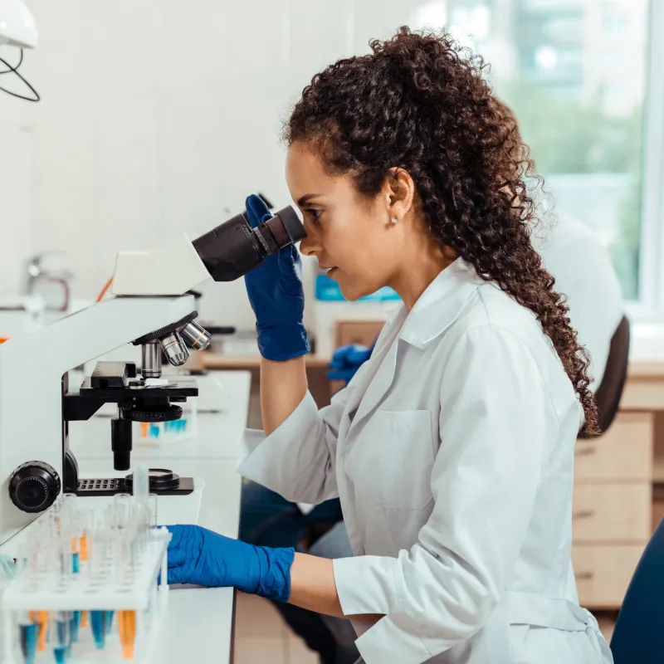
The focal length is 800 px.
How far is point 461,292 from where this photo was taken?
1.08 metres

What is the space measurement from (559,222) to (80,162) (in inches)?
77.6

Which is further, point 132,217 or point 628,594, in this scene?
point 132,217

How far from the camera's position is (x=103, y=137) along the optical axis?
3.17 metres

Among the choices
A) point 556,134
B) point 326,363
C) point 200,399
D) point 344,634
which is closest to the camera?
point 344,634

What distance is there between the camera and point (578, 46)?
3.40m

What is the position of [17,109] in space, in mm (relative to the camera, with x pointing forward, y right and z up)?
(2947, -1153, 815)

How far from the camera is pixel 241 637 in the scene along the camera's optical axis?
2480mm

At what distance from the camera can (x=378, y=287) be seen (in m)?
1.16

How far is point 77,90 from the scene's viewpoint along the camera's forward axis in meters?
3.14

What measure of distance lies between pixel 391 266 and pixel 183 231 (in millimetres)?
2238

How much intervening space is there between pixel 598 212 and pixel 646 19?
2.68 feet

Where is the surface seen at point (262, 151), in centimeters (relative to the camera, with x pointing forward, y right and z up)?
(322, -28, 72)

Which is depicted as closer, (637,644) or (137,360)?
(637,644)

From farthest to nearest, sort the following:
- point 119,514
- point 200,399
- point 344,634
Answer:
point 200,399, point 344,634, point 119,514

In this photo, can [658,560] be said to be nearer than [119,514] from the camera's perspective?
No

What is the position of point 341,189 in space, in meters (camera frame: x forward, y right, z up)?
(1.08, 0.01, 0.19)

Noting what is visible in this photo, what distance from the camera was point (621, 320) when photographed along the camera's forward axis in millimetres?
2154

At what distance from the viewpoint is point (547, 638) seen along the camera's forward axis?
1.00 metres

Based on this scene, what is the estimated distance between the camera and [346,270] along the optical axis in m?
1.13

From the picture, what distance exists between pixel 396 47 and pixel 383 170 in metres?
0.18

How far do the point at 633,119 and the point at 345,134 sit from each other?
2.80 metres

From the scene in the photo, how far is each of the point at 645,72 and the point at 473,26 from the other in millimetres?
768
